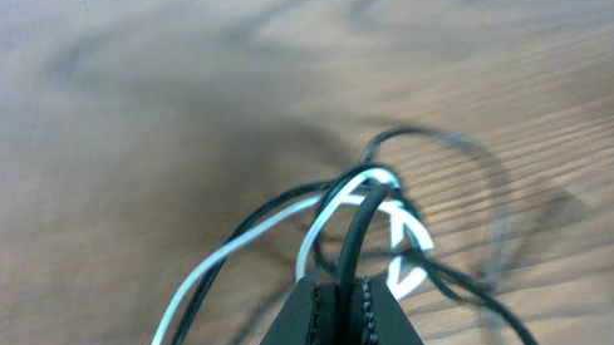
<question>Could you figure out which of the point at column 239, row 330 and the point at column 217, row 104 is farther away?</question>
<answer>The point at column 217, row 104.</answer>
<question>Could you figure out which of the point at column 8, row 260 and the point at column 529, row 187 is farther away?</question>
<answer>The point at column 529, row 187.</answer>
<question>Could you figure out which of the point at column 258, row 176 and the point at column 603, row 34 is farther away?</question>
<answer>The point at column 603, row 34.</answer>
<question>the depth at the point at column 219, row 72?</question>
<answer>280 mm.</answer>
